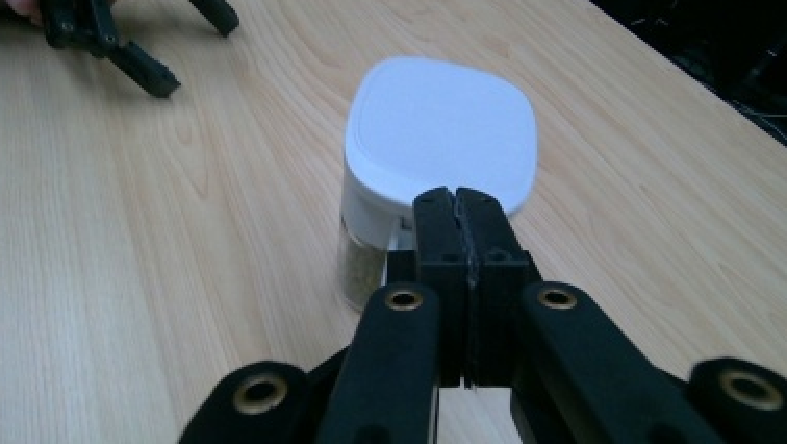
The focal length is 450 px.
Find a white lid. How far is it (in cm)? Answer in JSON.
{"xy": [421, 136], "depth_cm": 16.6}
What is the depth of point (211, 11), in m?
0.365
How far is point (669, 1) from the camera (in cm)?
187.2
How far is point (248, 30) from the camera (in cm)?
39.3
